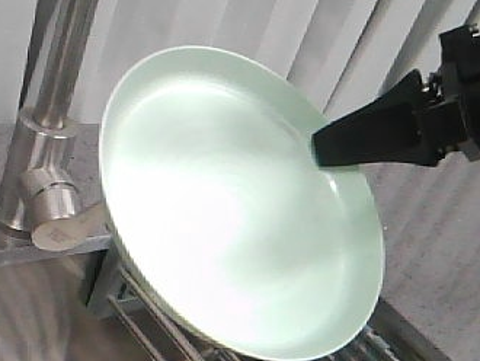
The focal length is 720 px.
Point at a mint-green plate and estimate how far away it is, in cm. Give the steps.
Location: (253, 243)
Edges: (141, 63), (331, 351)
Size in pixels = √((331 − 141)² + (351 − 63)²) = 345 px
Actual size ≈ 17.9 cm
Depth = focal length × actual size ÷ size in pixels = 720 × 17.9 ÷ 345 = 37.4 cm
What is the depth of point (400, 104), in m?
0.41
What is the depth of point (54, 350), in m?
0.64
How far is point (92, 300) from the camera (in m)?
0.63
